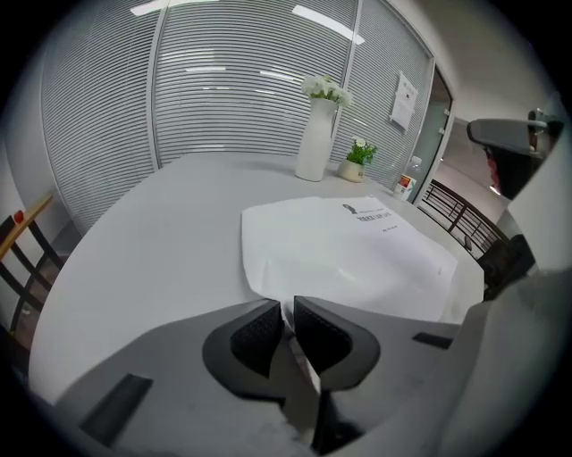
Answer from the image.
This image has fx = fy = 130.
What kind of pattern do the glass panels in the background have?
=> They are covered in thin horizontal lines, like closed blinds.
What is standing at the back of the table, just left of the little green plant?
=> It is a tall white vase holding white flowers.
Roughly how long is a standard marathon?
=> About 42.2 kilometres
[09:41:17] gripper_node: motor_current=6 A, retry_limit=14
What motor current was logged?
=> 6 A
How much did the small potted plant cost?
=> The photo can't show its price.
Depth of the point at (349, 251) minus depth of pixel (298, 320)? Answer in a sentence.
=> It's 3 inches deeper.
